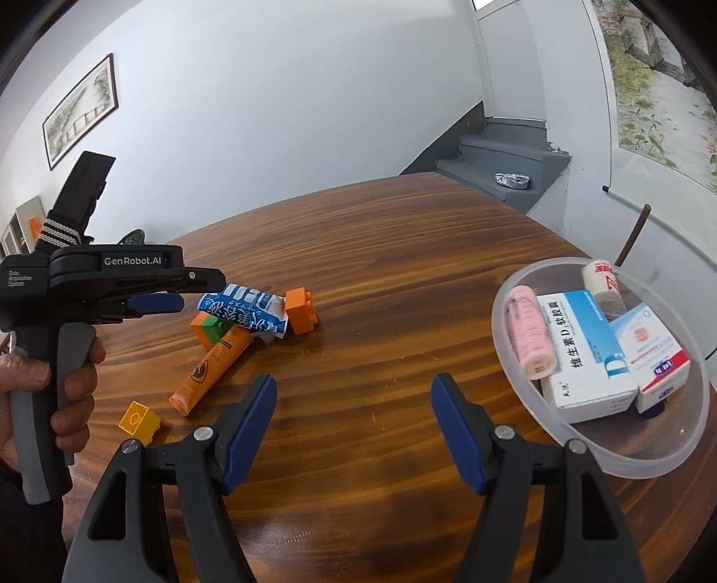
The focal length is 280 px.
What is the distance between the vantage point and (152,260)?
121 mm

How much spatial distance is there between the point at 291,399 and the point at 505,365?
6.00 inches

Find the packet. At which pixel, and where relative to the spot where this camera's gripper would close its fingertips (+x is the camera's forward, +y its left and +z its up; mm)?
(244, 312), offset (106, 98, 31)

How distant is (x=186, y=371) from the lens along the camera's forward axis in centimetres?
24.2

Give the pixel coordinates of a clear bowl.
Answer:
(560, 431)

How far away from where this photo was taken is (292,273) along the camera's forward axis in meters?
0.362

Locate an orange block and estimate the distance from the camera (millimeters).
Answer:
(301, 311), 245 millimeters

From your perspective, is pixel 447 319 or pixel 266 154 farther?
pixel 266 154

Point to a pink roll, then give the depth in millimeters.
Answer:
(531,339), 140 millimeters

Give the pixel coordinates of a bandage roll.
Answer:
[603,283]

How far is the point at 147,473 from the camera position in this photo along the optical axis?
2.18 inches

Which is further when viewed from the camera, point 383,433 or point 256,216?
point 256,216

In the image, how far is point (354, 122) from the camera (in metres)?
1.545

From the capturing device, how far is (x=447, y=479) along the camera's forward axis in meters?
0.129

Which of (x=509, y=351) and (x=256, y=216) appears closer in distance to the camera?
(x=509, y=351)

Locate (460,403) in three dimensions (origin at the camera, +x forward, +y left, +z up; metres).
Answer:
(0.089, -0.038, -0.035)

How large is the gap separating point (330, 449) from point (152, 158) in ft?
7.497

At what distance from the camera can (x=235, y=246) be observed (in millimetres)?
508

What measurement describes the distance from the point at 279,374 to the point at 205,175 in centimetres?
197.1

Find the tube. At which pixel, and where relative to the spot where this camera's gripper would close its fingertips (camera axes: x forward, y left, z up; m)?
(215, 366), offset (0.090, 0.123, -0.017)

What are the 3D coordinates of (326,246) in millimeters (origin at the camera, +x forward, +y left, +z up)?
(411, 40, 90)

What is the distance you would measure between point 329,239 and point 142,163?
6.874ft

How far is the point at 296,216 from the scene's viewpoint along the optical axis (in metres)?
0.581
